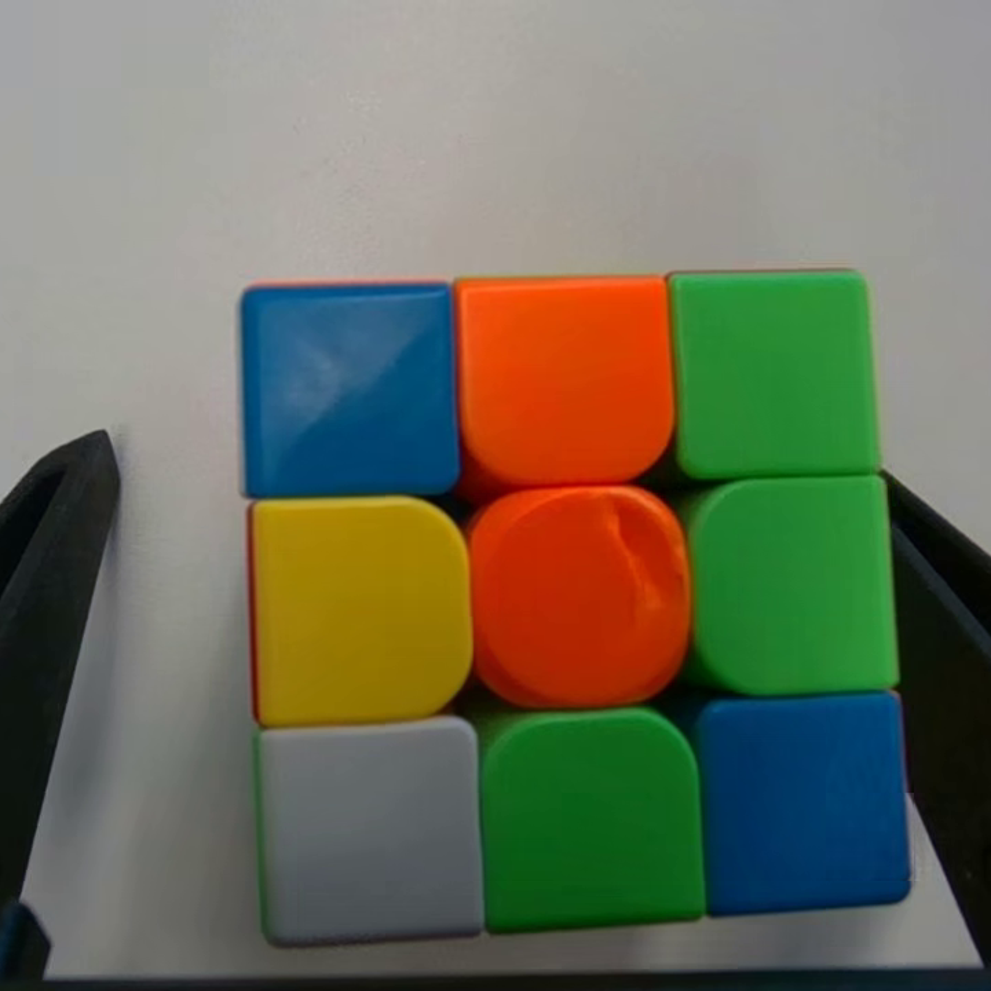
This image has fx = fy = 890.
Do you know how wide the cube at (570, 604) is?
0.019 metres

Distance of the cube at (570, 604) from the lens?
0.074 metres

